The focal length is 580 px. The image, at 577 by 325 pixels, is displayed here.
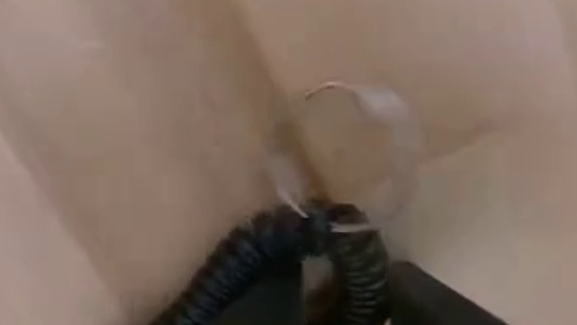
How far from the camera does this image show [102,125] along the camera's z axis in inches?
3.72

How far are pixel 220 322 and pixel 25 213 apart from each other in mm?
45

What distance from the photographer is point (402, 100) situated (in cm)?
9.1

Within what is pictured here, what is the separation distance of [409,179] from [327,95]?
20 mm

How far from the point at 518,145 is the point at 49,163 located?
7.7 centimetres

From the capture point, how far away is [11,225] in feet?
0.332

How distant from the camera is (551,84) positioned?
0.292ft

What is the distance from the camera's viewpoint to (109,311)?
10.6cm

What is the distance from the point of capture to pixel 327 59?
3.51 inches

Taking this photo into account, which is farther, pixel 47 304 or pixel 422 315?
pixel 47 304

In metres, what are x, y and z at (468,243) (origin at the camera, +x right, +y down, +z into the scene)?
(0.031, 0.014, 0.098)

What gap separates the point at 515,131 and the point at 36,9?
0.251ft

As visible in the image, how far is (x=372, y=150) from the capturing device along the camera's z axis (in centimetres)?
9.4

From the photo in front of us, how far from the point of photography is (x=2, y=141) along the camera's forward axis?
9.6 centimetres

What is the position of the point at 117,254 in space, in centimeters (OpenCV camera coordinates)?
(-3.0, 1.6, 10.2)
